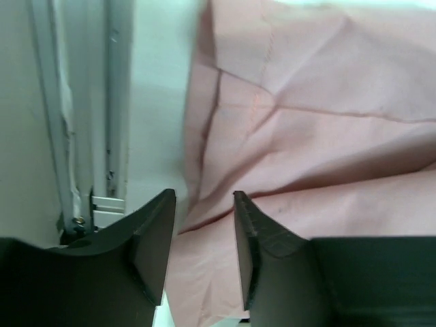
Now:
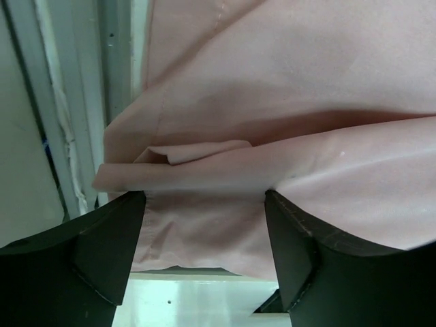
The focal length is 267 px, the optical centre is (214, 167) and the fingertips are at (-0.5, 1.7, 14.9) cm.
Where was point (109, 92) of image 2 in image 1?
[110, 91]
